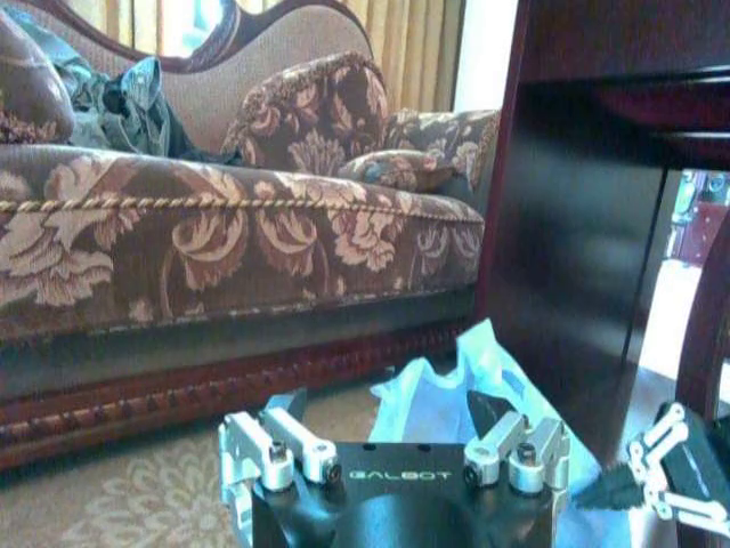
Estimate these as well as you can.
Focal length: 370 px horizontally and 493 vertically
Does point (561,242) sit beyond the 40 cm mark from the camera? Yes.
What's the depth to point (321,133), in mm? The camera is 1462 mm from point (321,133).
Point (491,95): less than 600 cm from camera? Yes.
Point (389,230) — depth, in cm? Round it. About 94 cm from the camera.
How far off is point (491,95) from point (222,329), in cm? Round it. roughly 244 cm
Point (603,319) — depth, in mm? 1163 mm, roughly.
